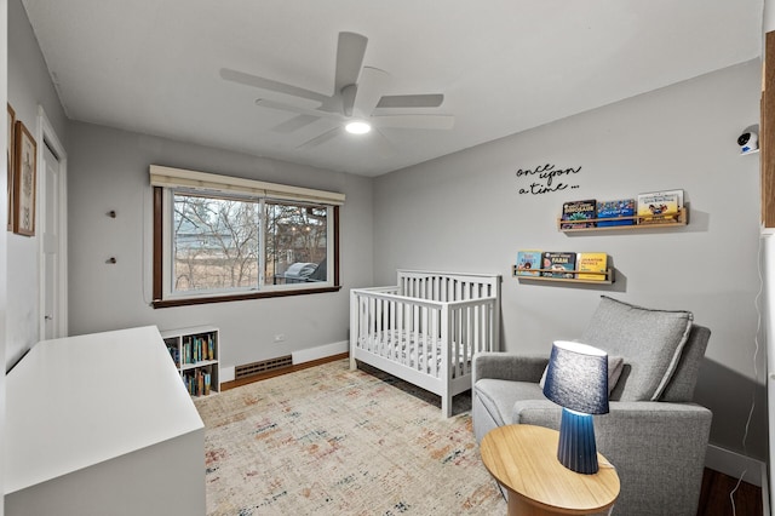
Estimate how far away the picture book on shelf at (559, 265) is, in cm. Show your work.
Opposite edges: (541, 265), (575, 265)
Actual size: about 26.4 cm
Size in the image = 575 - 541 = 34 px
Focal length: about 340 px
Distance = focal length * actual size / size in the image = 340 * 26.4 / 34 = 264.0 cm
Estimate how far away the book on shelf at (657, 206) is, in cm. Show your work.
Opposite edges: (636, 206), (683, 206)
Actual size: about 29.8 cm
Size in the image = 683 - 636 = 47 px
Distance = focal length * actual size / size in the image = 340 * 29.8 / 47 = 215.6 cm
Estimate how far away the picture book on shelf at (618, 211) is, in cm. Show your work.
Opposite edges: (596, 215), (635, 212)
Actual size: about 27.4 cm
Size in the image = sqrt((635 - 596)^2 + (215 - 212)^2) = 39 px
Distance = focal length * actual size / size in the image = 340 * 27.4 / 39 = 238.9 cm
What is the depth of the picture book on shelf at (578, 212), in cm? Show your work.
Opposite edges: (561, 214), (596, 214)
Actual size: about 26.2 cm
Size in the image = 596 - 561 = 35 px
Distance = focal length * actual size / size in the image = 340 * 26.2 / 35 = 254.5 cm
